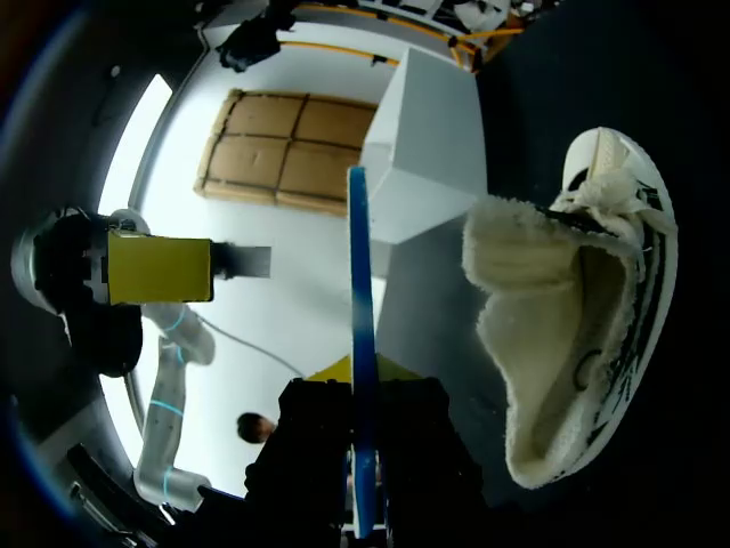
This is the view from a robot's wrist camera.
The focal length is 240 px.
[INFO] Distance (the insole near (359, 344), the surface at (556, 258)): 12 cm
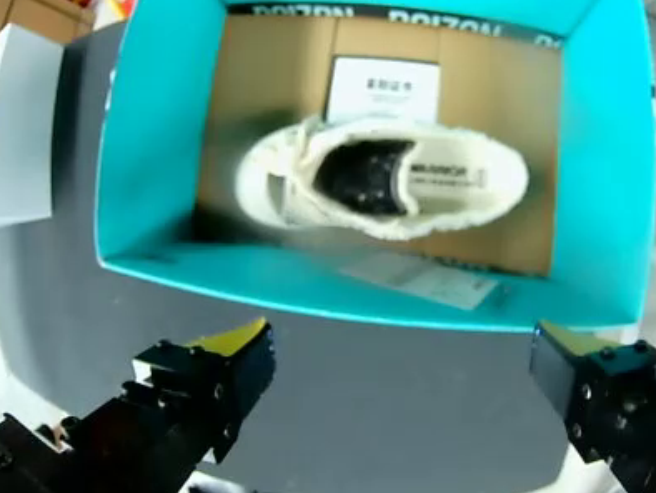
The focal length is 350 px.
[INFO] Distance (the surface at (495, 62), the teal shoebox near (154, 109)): 33 cm
